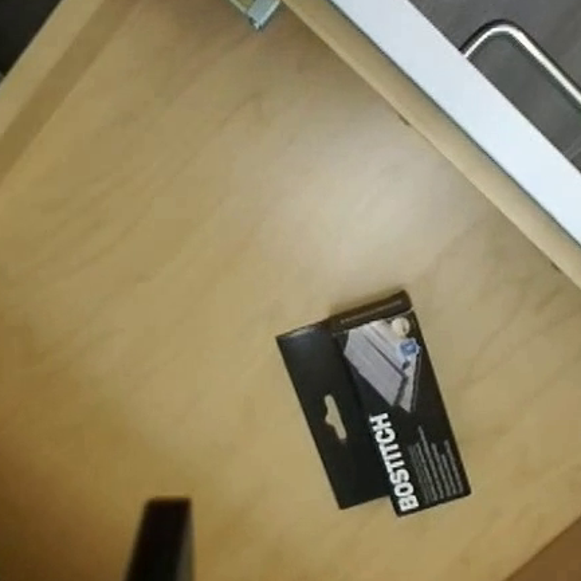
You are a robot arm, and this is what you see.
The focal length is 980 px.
Give the 3D distance separating the open drawer at x=156, y=260 and the black box at x=369, y=403.

~5.2 in

What does the black box measure across?

~2.9 in

Estimate how far from the lens the black box is.

~20.0 in

